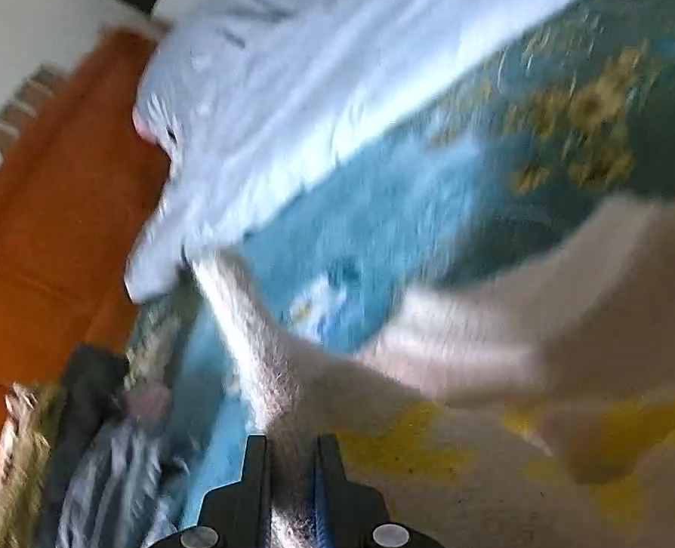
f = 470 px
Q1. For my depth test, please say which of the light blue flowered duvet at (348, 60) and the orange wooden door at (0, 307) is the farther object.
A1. Looks like the orange wooden door.

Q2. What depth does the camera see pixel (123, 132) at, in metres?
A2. About 1.261 m.

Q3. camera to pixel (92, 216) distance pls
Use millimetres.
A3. The depth is 1134 mm.

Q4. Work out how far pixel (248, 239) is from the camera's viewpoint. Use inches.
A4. Looks like 26.8 in.

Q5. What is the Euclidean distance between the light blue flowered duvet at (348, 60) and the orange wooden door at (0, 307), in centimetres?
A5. About 100.1 cm, straight-line.

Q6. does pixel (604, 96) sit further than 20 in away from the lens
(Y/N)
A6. N

